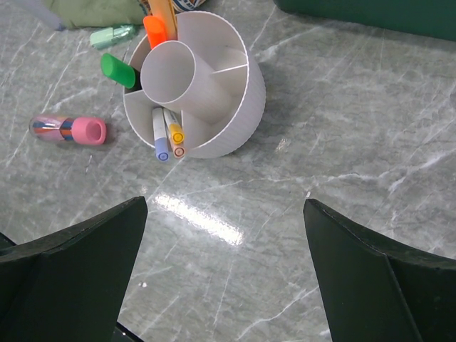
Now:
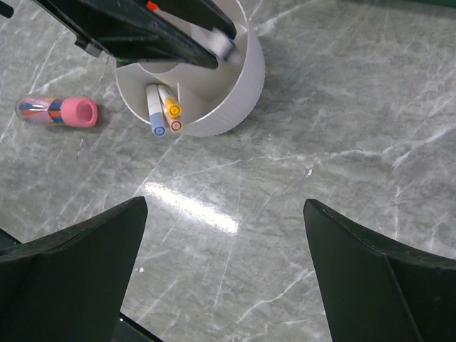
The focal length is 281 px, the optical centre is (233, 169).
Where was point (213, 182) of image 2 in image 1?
[215, 201]
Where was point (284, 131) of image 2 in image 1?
[284, 154]
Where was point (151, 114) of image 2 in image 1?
[156, 139]
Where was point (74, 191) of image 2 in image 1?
[82, 206]
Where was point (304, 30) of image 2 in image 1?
[304, 57]
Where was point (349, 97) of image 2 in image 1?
[346, 122]
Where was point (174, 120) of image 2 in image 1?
[177, 147]
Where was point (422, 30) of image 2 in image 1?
[416, 61]
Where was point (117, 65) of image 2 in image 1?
[125, 90]
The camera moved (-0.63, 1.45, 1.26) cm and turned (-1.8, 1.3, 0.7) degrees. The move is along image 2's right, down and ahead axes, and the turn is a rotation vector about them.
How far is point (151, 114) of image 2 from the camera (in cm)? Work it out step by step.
Match in image 1: (156, 139)
Lens distortion: small
Without the rotation = (156, 139) rotated by (1.8, -1.3, -0.7) degrees = (148, 131)
Disparity in y = 131 − 114 = 17 px
Pixels from centre = 131 − 169 = -38 px
Depth = (focal length × move down − pixels from centre × move ahead) ÷ disparity = (281 × 1.45 − (-38) × 1.26) ÷ 17 = (407.45 − (-47.88)) ÷ 17 = 455.33 ÷ 17 = 26.8 cm
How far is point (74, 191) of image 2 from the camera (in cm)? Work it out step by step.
Match in image 1: (82, 206)
Lens distortion: small
Without the rotation = (82, 206) rotated by (1.8, -1.3, -0.7) degrees = (75, 199)
Disparity in y = 199 − 191 = 8 px, too small to triangulate
Depth by eye ≈ 43.4 cm
